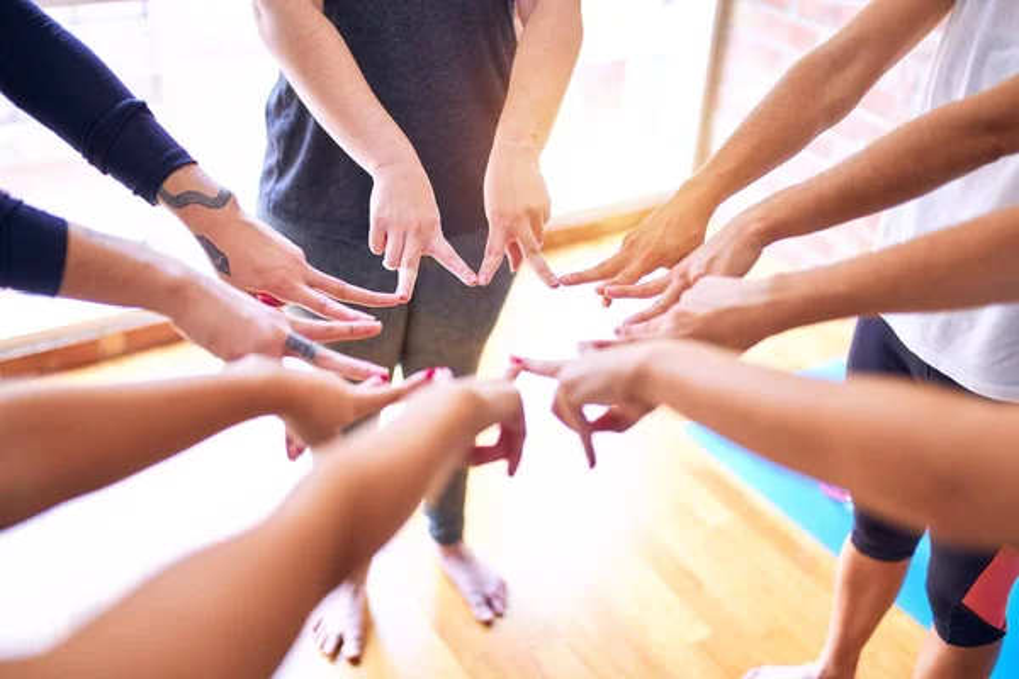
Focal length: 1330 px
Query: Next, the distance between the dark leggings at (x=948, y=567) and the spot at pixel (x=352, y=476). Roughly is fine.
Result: 96 cm
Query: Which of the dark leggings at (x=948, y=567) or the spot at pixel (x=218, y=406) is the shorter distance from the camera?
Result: The spot at pixel (x=218, y=406)
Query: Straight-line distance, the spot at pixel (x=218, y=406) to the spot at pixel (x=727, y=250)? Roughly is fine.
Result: 75 cm
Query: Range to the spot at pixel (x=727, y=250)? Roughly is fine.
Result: 189 cm
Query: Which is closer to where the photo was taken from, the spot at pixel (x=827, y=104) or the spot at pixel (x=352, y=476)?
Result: The spot at pixel (x=352, y=476)
